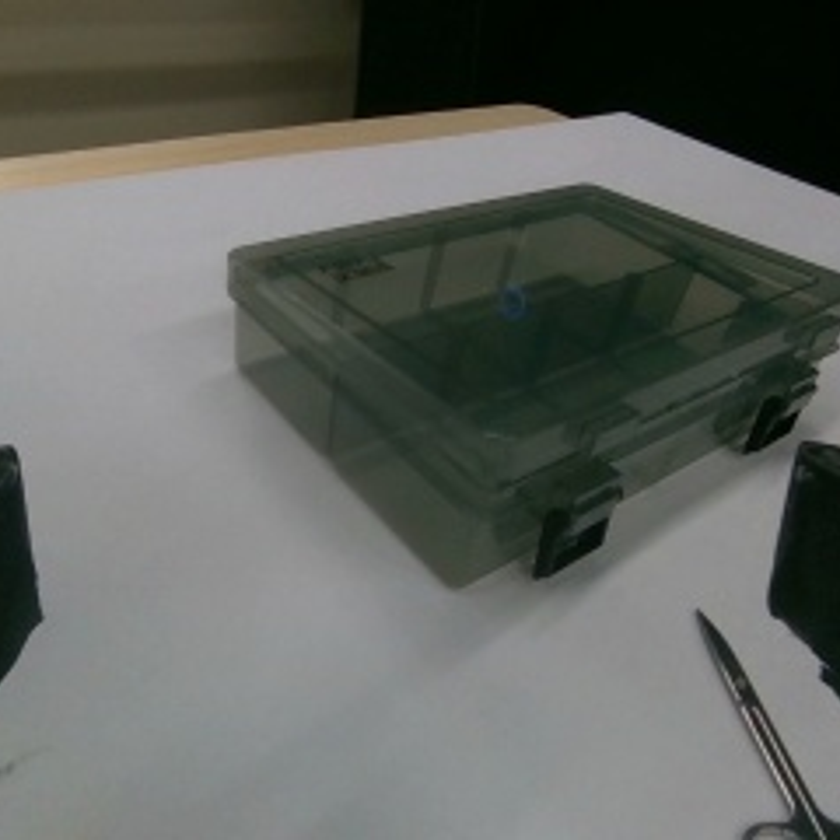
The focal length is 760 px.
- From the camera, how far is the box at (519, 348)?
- About 28.1 cm from the camera.
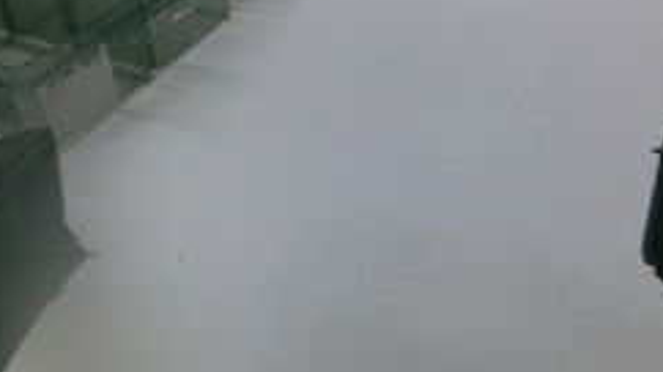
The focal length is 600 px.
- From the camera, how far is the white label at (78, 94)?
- About 23.2 cm from the camera.
